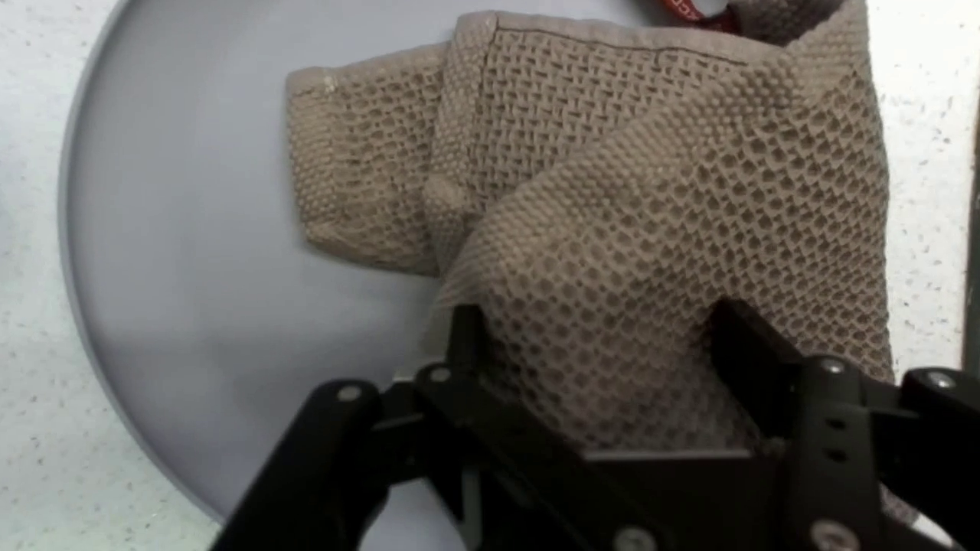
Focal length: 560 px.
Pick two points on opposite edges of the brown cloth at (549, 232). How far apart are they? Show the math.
Physical size: about 17.6 cm
Endpoints: (313, 243), (885, 217)
Size in pixels = sqrt((885 - 313)^2 + (243 - 217)^2) = 573 px
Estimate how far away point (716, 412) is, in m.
0.15
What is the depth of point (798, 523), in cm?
7.1
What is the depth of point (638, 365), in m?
0.15
